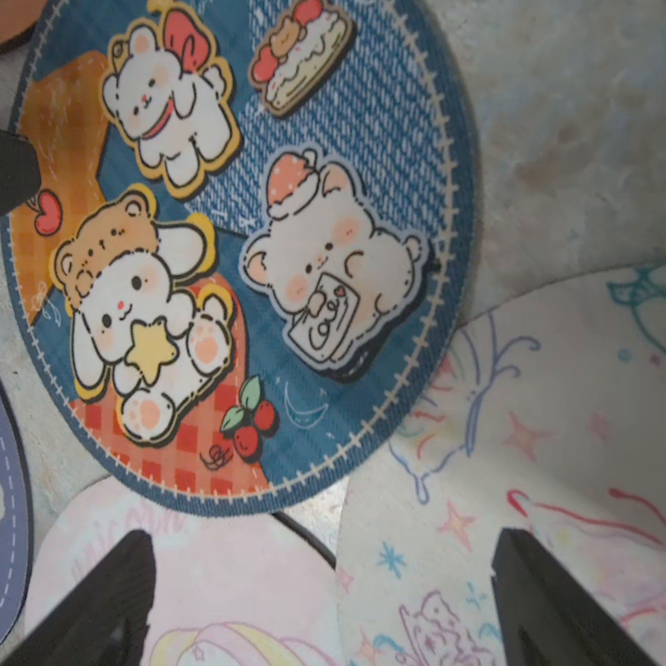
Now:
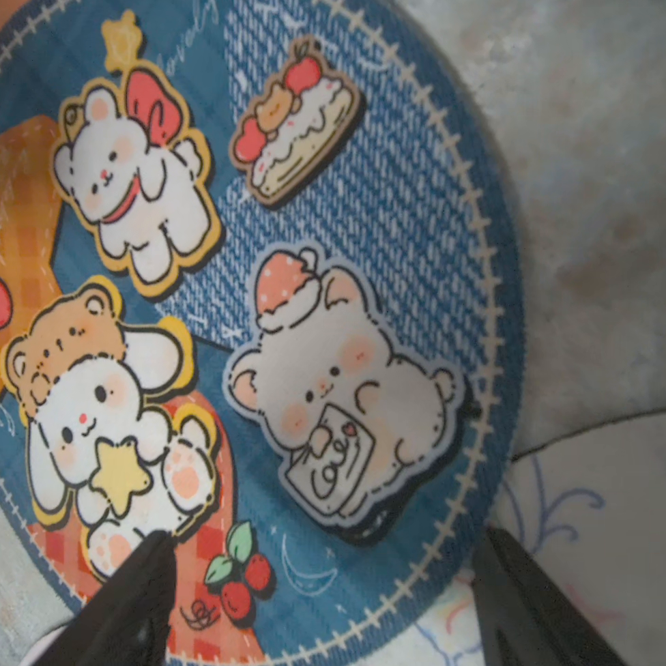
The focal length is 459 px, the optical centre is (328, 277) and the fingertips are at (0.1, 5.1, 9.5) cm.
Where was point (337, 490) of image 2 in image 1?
[329, 341]
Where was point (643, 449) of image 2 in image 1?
[570, 303]
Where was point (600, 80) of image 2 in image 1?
[554, 17]
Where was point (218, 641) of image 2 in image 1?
[231, 476]
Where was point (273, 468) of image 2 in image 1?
[278, 330]
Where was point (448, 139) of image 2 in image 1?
[419, 56]
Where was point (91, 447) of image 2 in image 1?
[126, 329]
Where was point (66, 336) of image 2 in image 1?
[108, 237]
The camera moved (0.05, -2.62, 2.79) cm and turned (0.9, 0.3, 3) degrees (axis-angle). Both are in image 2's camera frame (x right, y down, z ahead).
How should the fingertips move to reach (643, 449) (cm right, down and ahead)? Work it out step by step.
In image 1: (570, 303)
Lens distortion: small
Corrected for the turn = (570, 303) rotated by (-0.9, -0.3, -3) degrees = (568, 298)
Disparity in y = 298 - 449 = -151 px
Pixels from centre = 298 - 277 = 21 px
Depth = (focal length * move down - pixels from centre * move ahead) / disparity = (459 * (-2.62) - 21 * 2.79) / (-151) = (-1202.58 - 58.59) / (-151) = -1261.17 / (-151) = 8.4 cm
Right of the camera ~ 5.7 cm
Down from the camera ~ 2.9 cm
Offset = (right, down, depth) - fingertips = (5.7, 2.9, 8.4) - (0.1, 5.1, 9.5) = (5.6, -2.2, -1.1) cm
If I closed now, would that point be between the fingertips? no
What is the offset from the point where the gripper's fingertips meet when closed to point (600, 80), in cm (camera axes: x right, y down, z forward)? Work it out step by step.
In image 1: (554, 17)
Lens distortion: small
Corrected for the turn = (554, 17) rotated by (-0.9, -0.3, -3) degrees = (535, 16)
Disparity in x = 535 - 600 = -65 px
Pixels from centre = 535 - 328 = 207 px
Depth = (focal length * move right - pixels from centre * move ahead) / disparity = (459 * 0.05 - 207 * 2.79) / (-65) = (22.95 - 577.53) / (-65) = -554.58 / (-65) = 8.5 cm
Right of the camera ~ 5.1 cm
Down from the camera ~ -3.4 cm
Offset = (right, down, depth) - fingertips = (5.1, -3.4, 8.5) - (0.1, 5.1, 9.5) = (5.0, -8.5, -1.0) cm
If I closed now, would that point be between the fingertips? no
